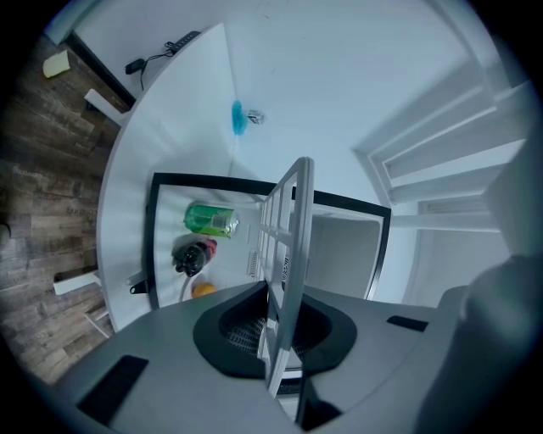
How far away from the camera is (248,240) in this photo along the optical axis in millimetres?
389

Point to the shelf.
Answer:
[288,253]

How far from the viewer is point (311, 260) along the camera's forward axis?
0.405 meters

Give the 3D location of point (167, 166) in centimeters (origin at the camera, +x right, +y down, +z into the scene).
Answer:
(-22.2, -10.9, 21.6)

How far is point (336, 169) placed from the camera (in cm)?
75.6

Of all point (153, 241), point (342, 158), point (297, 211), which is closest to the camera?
point (297, 211)

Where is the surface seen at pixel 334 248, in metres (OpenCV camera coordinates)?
(0.176, 0.088, 0.335)

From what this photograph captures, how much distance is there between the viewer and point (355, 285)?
23.4cm

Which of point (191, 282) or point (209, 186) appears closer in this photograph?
point (209, 186)

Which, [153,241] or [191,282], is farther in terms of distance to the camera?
[191,282]

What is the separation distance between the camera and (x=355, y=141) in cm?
69.2

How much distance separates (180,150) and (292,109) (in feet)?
1.934

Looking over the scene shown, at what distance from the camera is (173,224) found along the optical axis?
0.212 m

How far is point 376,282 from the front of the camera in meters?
0.201

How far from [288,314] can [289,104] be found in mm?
766

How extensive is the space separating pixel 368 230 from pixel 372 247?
1.39 inches

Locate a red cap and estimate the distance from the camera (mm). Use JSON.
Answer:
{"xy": [212, 246], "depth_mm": 288}

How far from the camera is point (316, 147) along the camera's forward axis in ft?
2.411

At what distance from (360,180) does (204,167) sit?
3.082 feet

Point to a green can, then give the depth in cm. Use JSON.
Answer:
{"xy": [210, 221], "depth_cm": 24.0}
